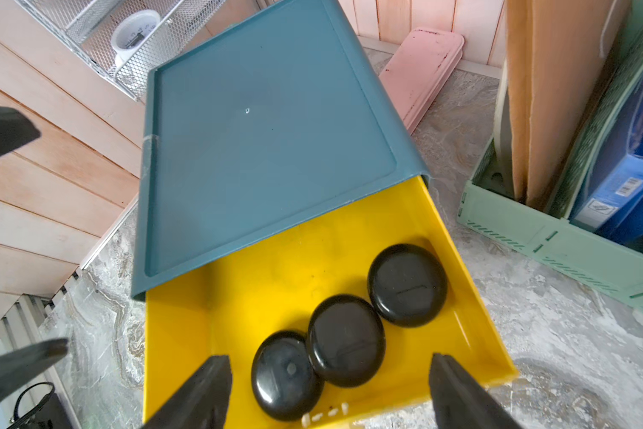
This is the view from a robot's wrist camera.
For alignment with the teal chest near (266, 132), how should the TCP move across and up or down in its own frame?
left: 0.046 metres; up: 0.044 metres
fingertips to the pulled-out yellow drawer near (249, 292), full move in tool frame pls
left: 0.064 metres; down: 0.063 metres; forward: 0.104 metres
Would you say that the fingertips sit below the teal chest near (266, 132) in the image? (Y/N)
Y
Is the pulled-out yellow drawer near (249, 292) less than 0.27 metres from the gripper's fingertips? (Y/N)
Y
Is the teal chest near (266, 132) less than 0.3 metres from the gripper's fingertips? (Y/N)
Y
